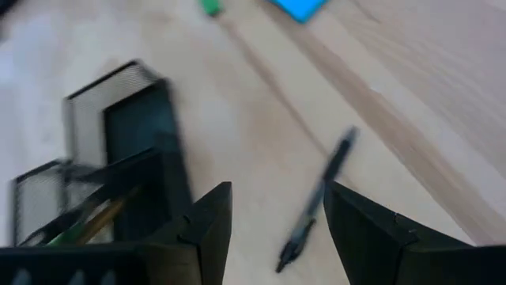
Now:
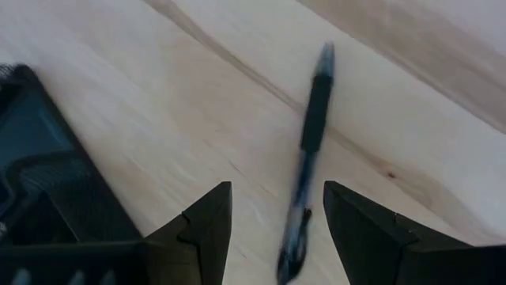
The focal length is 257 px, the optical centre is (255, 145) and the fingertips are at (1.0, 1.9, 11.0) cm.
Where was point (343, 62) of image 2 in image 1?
[362, 140]
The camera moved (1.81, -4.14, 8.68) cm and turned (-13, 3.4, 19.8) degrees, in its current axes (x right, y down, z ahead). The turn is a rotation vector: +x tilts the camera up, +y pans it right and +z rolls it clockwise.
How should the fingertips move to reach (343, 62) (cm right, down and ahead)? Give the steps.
Match in image 1: (362, 140)
Lens distortion: small
Without the rotation = (362, 140) rotated by (13, -3.4, -19.8) degrees = (331, 47)
Disparity in y = 47 - 62 = -15 px
Pixels from centre = 47 - 145 = -98 px
Depth = (focal length * move down - pixels from centre * move ahead) / disparity = (257 * (-4.14) - (-98) * 8.68) / (-15) = (-1063.98 - (-850.64)) / (-15) = -213.34 / (-15) = 14.2 cm
Right of the camera = (x - centre x) * depth / focal length = (343 - 255) * 14.2 / 257 = 4.9 cm
Down from the camera = (y - centre y) * depth / focal length = (62 - 145) * 14.2 / 257 = -4.6 cm
Offset = (right, down, depth) - fingertips = (4.9, -4.6, 14.2) - (1.0, 1.9, 11.0) = (3.9, -6.5, 3.2) cm
Would the fingertips close on that exact spot? no
